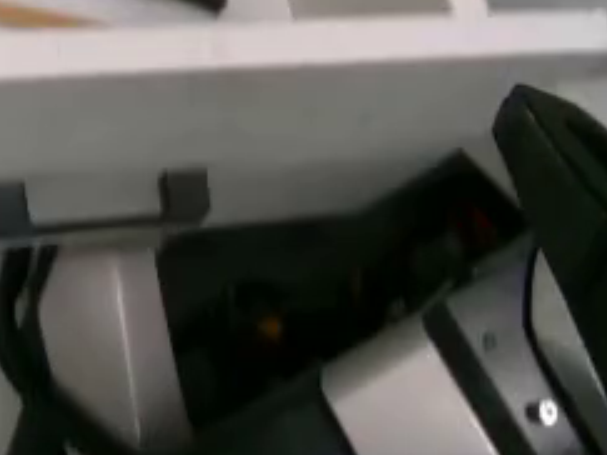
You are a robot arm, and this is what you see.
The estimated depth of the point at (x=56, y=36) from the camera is 0.256 metres.
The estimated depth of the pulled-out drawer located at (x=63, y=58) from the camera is 0.254 metres.
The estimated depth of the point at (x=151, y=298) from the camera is 0.578 metres.
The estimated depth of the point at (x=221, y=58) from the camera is 0.277 metres.
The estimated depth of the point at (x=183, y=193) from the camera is 0.383 metres.
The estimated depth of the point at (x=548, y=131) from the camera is 0.124 metres.
